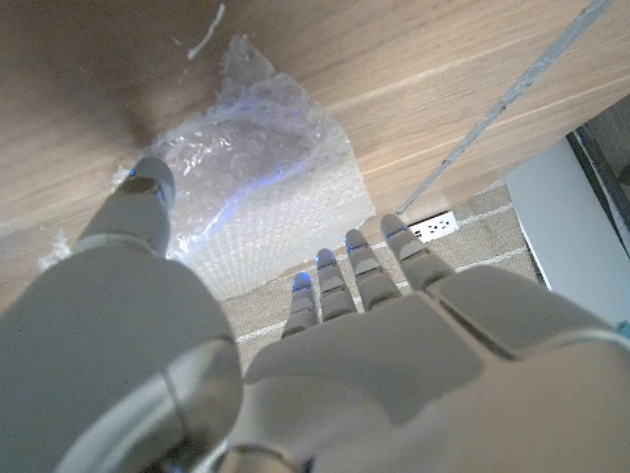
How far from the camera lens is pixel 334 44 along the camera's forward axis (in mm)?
113

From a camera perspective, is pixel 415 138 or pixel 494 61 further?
pixel 415 138

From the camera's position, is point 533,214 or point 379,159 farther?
point 533,214

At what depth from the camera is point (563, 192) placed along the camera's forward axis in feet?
4.75

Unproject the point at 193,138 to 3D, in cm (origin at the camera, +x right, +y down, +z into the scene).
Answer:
(-5.4, -4.0, 13.0)

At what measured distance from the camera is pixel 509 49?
0.16 metres

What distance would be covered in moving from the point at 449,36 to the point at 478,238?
74.6 centimetres

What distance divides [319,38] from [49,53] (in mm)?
82

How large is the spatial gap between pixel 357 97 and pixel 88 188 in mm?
137

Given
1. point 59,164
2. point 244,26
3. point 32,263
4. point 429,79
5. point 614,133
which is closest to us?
point 244,26

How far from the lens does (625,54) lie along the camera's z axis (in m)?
0.23

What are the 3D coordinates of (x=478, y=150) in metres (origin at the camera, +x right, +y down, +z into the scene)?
(0.176, -0.085, 0.322)

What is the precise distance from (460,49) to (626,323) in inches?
73.19

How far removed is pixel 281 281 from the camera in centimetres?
75.7

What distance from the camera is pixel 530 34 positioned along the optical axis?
0.516 feet

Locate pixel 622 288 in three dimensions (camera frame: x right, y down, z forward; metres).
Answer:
(1.418, 0.222, 1.375)

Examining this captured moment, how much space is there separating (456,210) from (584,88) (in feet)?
1.78

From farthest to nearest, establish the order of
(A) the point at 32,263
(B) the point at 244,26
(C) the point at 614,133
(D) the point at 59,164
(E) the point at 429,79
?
1. (C) the point at 614,133
2. (A) the point at 32,263
3. (E) the point at 429,79
4. (D) the point at 59,164
5. (B) the point at 244,26

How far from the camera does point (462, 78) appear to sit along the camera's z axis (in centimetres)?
17.2

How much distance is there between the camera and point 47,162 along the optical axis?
114 millimetres

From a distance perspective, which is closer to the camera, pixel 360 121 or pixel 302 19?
pixel 302 19

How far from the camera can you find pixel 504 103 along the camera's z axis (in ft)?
0.74

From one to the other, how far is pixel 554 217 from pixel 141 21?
1788 mm
